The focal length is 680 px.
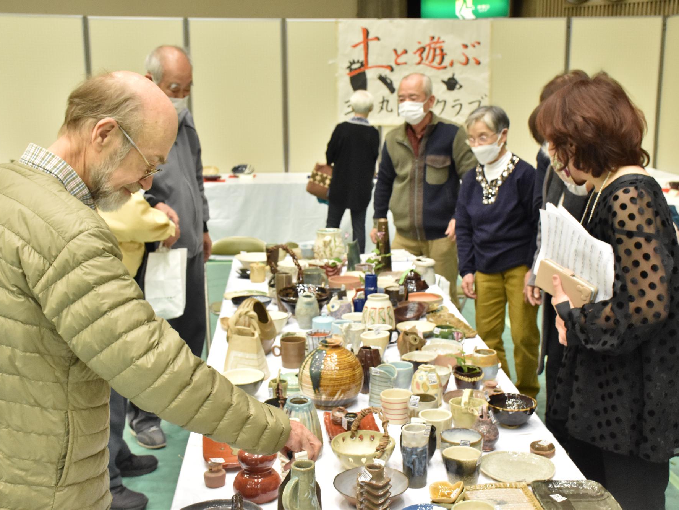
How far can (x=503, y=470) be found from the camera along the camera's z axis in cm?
158

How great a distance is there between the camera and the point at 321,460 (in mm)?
1622

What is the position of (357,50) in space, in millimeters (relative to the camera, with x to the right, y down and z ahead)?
(184, -2038, 6795)

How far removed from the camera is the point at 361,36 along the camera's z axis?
677 cm

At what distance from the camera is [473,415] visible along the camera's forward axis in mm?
1737

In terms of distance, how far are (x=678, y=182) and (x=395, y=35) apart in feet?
9.77

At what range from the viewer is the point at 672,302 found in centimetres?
167

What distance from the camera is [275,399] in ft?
5.95

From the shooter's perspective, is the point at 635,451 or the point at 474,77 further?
the point at 474,77

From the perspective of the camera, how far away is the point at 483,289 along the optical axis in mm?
3452

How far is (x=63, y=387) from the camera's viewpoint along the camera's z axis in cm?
116

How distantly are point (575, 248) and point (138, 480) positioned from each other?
203 centimetres

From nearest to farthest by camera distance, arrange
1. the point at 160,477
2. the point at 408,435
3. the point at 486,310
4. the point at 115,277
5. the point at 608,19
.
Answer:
the point at 115,277, the point at 408,435, the point at 160,477, the point at 486,310, the point at 608,19

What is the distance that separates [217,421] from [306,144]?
6073 millimetres

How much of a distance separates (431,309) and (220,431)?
1724 millimetres

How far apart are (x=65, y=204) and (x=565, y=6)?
918 centimetres

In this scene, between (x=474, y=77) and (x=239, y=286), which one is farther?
(x=474, y=77)

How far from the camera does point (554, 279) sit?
1.91 metres

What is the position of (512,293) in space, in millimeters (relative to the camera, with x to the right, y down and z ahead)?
(860, 190, 3365)

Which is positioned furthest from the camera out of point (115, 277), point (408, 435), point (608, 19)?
point (608, 19)

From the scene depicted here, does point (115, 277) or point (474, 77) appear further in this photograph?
point (474, 77)

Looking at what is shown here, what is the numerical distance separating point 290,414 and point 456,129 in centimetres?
267

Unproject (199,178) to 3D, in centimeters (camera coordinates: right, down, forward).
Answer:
(-68, -37, 331)
